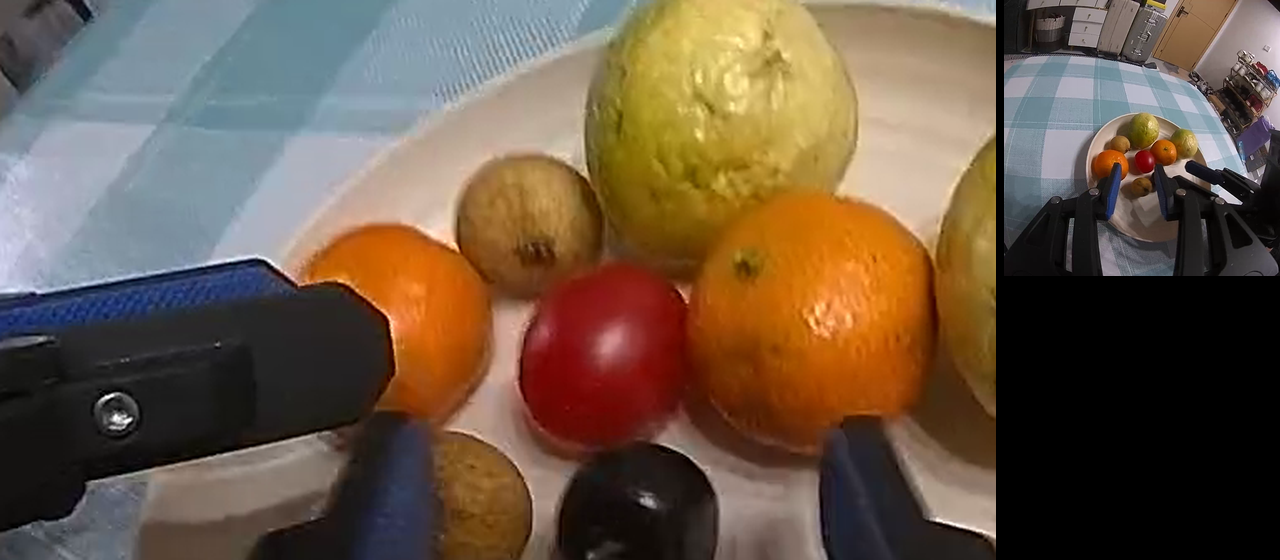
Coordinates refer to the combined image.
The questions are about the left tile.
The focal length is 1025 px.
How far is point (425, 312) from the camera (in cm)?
17.9
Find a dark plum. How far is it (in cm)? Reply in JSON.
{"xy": [637, 527], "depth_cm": 14.0}
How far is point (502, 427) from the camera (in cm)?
18.6
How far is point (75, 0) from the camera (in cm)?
160.5
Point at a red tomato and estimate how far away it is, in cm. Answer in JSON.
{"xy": [604, 353], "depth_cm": 16.4}
